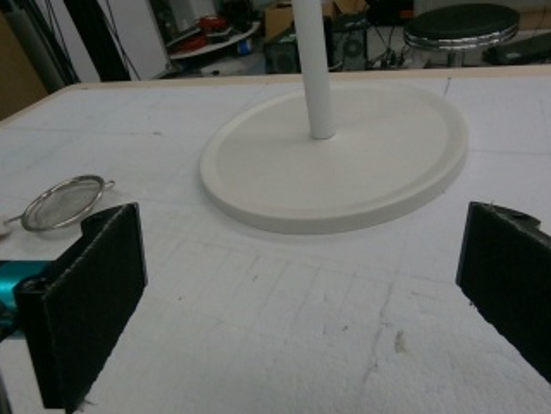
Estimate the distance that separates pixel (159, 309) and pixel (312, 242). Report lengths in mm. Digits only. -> 97
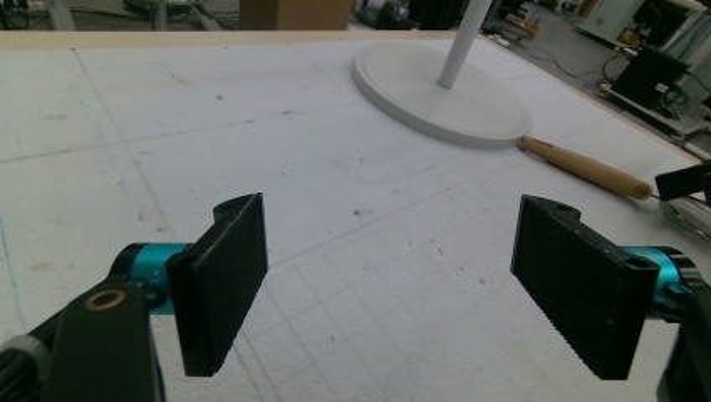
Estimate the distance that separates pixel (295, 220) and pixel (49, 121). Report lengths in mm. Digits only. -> 170
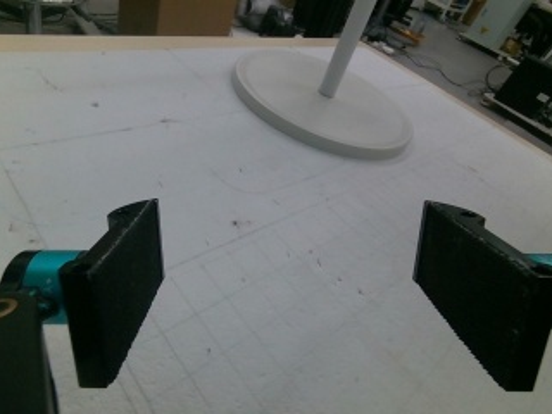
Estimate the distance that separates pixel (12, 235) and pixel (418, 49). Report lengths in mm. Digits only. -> 3701
